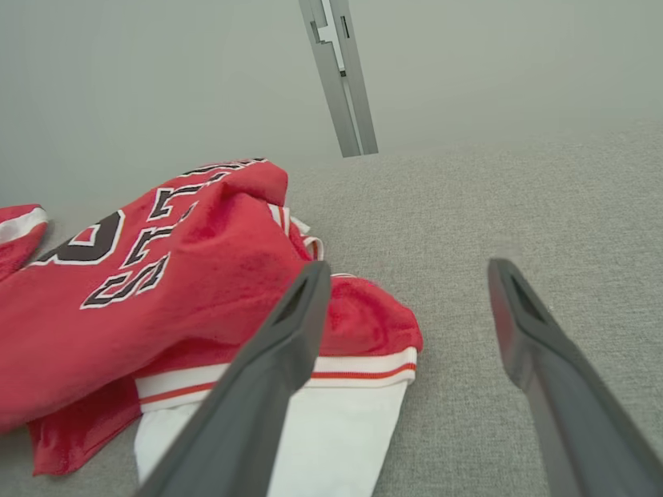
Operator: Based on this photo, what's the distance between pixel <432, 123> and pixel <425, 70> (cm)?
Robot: Estimated: 9.6 cm.
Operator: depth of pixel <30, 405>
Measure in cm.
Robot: I'd estimate 21.4 cm.
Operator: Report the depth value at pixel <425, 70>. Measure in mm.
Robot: Somewhere near 679 mm.
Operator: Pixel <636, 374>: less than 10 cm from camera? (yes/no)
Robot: no
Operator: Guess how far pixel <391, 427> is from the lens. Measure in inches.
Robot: Estimated at 7.2 in.
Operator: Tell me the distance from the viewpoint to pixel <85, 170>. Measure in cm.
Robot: Roughly 96.7 cm.
